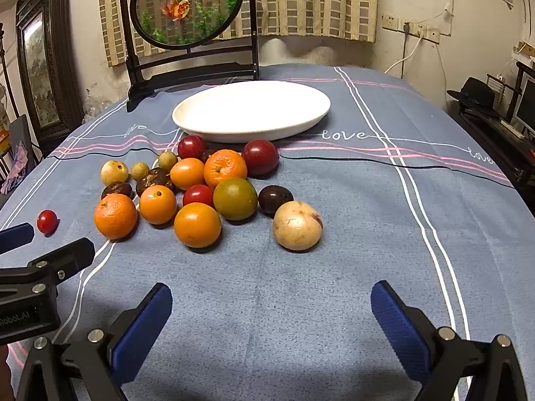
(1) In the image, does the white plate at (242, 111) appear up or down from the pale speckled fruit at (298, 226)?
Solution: up
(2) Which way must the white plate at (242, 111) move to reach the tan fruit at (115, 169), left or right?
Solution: left
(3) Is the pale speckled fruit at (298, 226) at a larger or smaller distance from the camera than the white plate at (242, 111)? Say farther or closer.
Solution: closer
